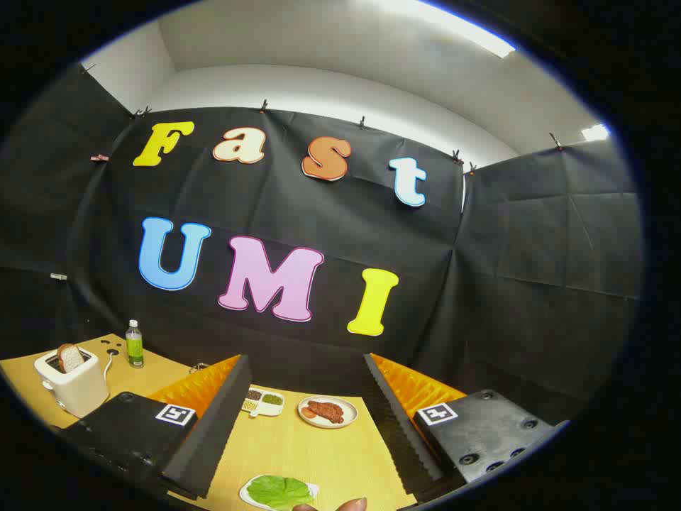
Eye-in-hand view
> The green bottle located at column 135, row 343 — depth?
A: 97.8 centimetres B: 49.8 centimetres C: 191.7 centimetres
B
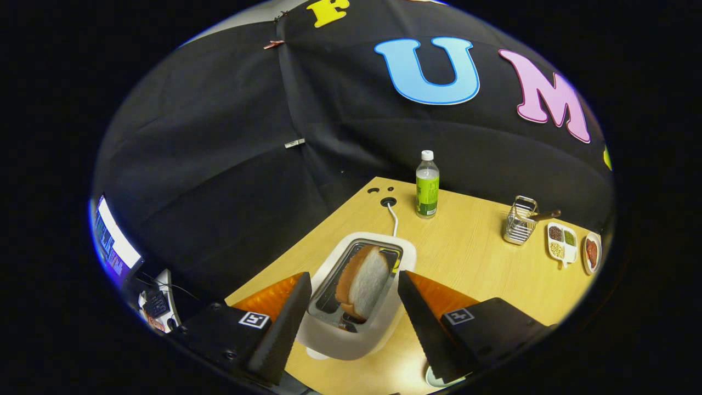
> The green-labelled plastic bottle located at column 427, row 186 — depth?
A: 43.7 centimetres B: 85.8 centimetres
A
